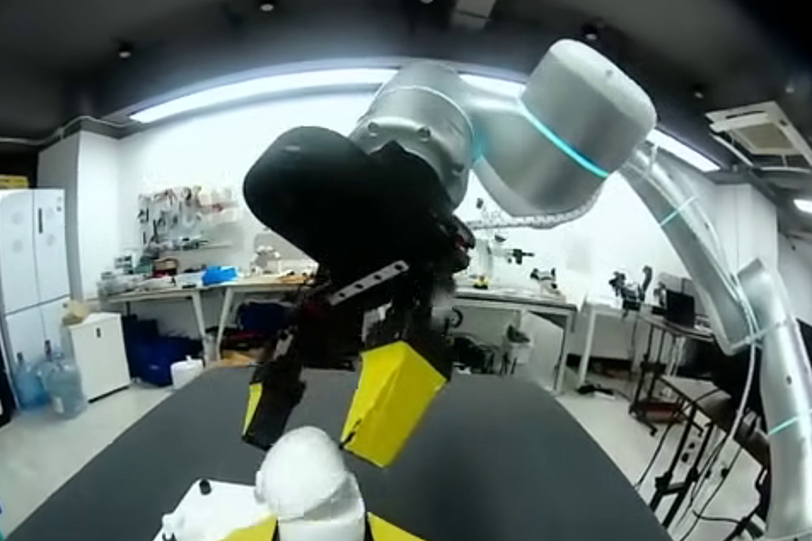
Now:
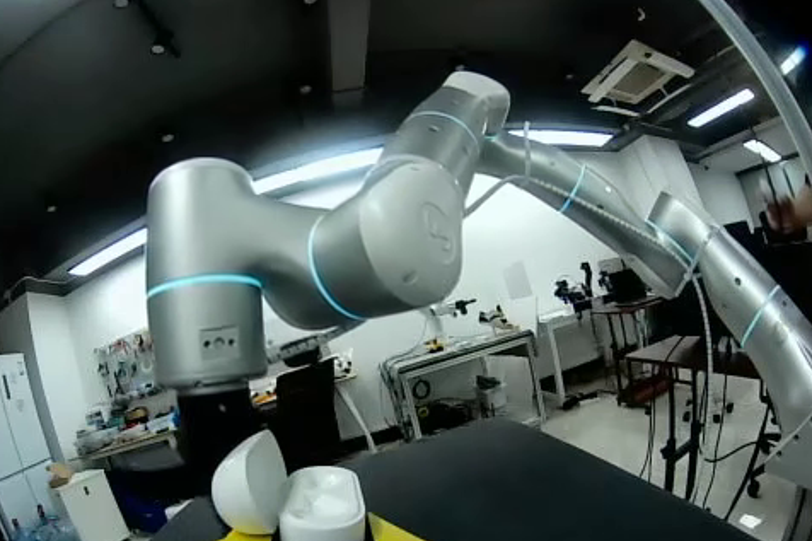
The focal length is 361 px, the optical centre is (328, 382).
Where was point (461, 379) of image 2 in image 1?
[493, 323]
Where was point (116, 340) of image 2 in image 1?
[164, 190]
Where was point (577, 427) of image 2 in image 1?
[586, 415]
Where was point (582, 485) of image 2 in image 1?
[595, 484]
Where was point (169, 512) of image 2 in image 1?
[175, 369]
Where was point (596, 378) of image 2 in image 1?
[618, 376]
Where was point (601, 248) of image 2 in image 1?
[673, 263]
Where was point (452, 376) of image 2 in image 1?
[486, 316]
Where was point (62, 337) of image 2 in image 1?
[108, 177]
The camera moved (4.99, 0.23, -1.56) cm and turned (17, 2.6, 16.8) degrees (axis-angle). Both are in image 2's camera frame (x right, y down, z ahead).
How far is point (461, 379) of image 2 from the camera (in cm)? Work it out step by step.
Same point in image 1: (493, 323)
Lens distortion: too large to triangulate
Depth by eye ≈ 291.2 cm
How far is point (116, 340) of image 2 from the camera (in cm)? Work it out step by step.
Same point in image 1: (164, 190)
Lens distortion: too large to triangulate
Depth by eye ≈ 324.8 cm
